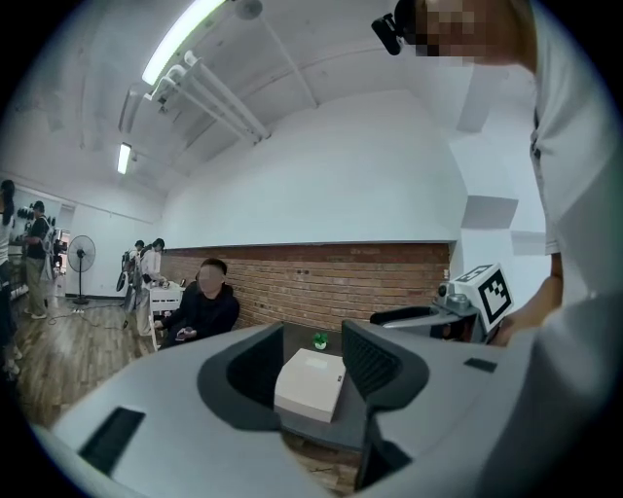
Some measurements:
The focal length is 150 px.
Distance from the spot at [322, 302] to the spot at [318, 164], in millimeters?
1147 mm
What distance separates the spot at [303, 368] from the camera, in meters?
0.502 m
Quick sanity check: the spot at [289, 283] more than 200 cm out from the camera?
no
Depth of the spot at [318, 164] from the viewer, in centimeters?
115.1 cm
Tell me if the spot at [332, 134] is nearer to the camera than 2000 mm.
yes
